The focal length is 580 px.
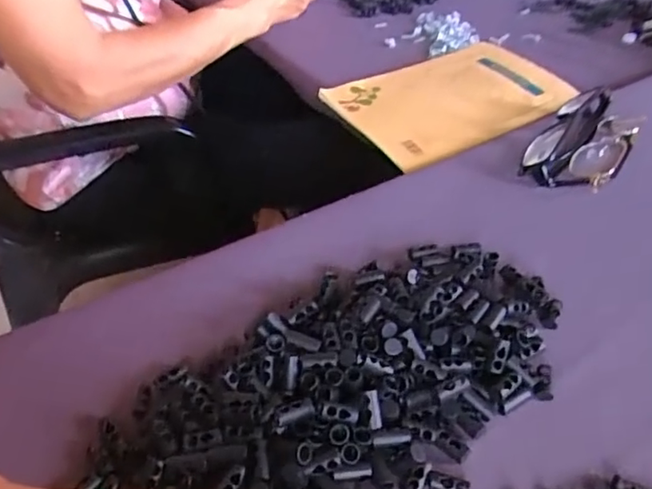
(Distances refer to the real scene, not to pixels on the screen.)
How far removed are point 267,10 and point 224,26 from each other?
72mm

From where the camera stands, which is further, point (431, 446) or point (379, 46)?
point (379, 46)

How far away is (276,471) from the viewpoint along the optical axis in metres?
0.265

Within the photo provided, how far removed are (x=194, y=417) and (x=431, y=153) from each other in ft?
1.015

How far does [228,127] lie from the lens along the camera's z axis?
70.2cm

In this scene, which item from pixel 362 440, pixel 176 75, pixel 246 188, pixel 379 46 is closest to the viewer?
pixel 362 440

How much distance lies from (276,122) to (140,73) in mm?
203

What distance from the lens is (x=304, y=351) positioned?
0.304 meters

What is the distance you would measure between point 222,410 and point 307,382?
4.4 centimetres

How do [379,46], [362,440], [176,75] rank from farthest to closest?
[379,46] > [176,75] > [362,440]

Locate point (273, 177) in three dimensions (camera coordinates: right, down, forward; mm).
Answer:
(-66, -84, 731)

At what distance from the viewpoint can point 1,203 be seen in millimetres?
695

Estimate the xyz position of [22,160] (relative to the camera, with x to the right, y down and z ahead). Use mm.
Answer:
(-282, -78, 541)

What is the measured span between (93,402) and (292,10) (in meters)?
0.527

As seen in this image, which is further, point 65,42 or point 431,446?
point 65,42

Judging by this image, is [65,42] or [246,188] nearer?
[65,42]

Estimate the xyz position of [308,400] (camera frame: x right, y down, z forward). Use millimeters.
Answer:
(-8, 75, 281)

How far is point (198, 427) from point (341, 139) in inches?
19.43

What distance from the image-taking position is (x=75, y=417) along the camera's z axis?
29.5 centimetres

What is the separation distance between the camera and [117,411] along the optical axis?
0.980 ft

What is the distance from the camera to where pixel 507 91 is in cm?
56.5

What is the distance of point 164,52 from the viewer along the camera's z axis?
21.46 inches

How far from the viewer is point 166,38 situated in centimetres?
56.6
